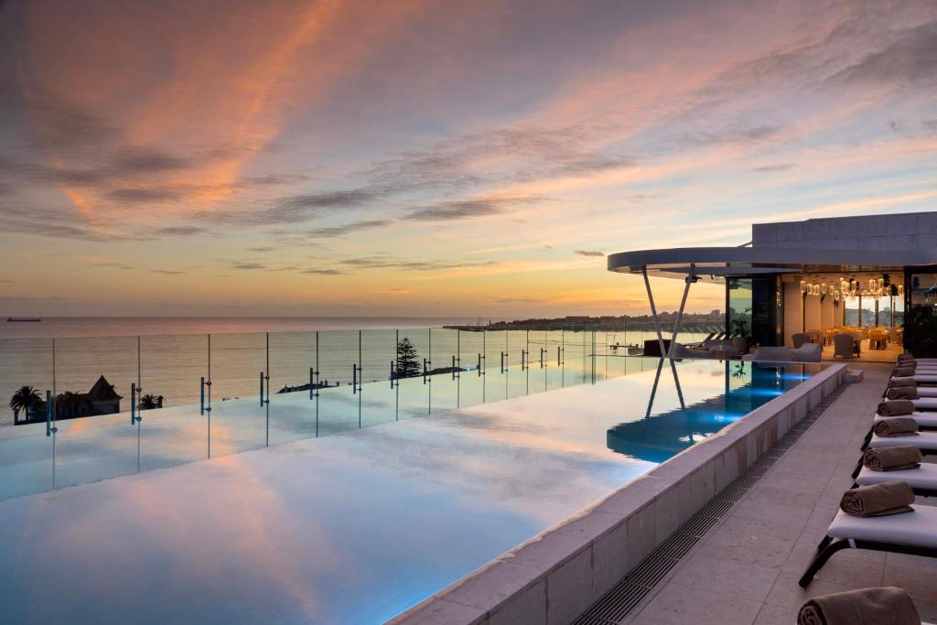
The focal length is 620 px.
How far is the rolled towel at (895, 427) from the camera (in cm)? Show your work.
Edge pixels: (872, 429), (918, 425)
Real span ≈ 39.5 cm
Span in pixels = √((918 - 872)² + (429 - 425)²) = 46 px
Depth = focal length × real span / span in pixels = 620 × 39.5 / 46 = 532.4 cm
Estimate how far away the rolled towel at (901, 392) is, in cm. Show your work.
Edge pixels: (884, 393), (917, 393)
Real span ≈ 39.7 cm
Span in pixels = 917 - 884 = 33 px
Depth = focal length × real span / span in pixels = 620 × 39.7 / 33 = 745.9 cm
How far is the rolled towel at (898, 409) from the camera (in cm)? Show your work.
Edge pixels: (876, 410), (915, 408)
Real span ≈ 38.8 cm
Span in pixels = √((915 - 876)² + (410 - 408)²) = 39 px
Depth = focal length × real span / span in pixels = 620 × 38.8 / 39 = 616.8 cm
